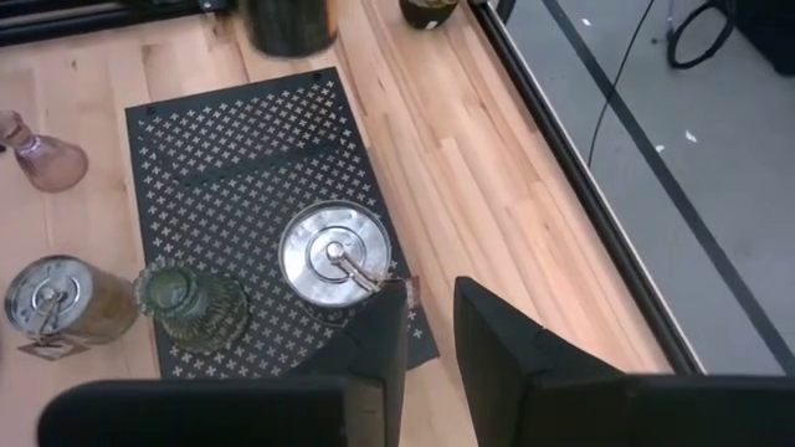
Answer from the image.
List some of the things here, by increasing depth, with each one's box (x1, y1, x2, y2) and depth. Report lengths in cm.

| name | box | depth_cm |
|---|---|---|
| metal lidded canister | [279, 200, 391, 308] | 27.0 |
| green glass vase | [134, 258, 250, 354] | 27.4 |
| black cylindrical container | [238, 0, 338, 57] | 31.3 |
| metal lidded canister | [5, 256, 138, 346] | 37.5 |
| black patterned mat | [127, 68, 438, 379] | 38.0 |
| pink glass bottle | [0, 111, 88, 192] | 47.9 |

